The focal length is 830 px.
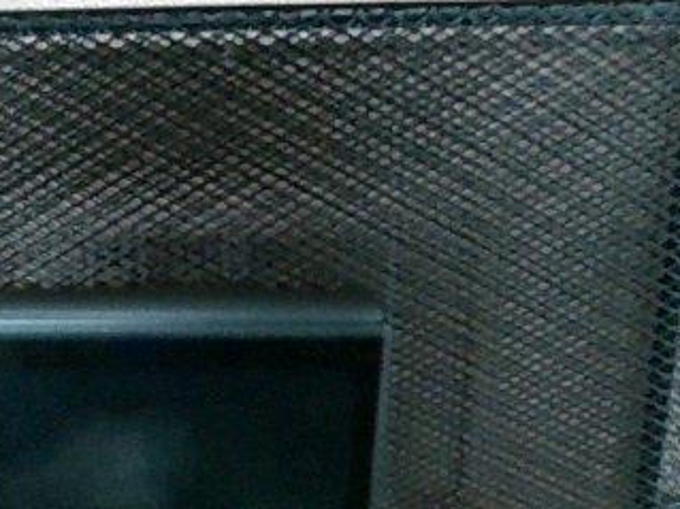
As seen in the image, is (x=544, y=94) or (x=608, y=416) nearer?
(x=544, y=94)

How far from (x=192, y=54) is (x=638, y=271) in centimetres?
13.0

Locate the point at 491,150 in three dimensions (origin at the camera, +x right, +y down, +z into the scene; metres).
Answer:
(0.037, -0.026, 0.216)

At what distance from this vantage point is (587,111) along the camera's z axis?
0.22 m

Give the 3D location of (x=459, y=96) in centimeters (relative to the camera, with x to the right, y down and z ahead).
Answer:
(2.9, -3.9, 21.1)

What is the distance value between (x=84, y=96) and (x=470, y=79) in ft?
0.31

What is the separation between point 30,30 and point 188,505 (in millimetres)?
90

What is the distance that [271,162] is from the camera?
8.14 inches

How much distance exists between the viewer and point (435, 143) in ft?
0.70

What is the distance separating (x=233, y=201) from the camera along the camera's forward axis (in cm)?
20.7

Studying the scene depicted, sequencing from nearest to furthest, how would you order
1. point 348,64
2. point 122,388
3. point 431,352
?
point 122,388
point 348,64
point 431,352

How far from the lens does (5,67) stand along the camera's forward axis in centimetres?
18.9

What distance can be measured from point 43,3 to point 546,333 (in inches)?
6.10

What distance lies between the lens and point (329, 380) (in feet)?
0.49

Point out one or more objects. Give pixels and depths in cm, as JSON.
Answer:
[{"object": "squarish black phone", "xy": [165, 486], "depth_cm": 15.1}]

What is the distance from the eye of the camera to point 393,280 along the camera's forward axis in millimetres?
219

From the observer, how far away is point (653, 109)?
0.725 feet

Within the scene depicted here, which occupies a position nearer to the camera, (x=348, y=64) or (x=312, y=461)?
(x=312, y=461)
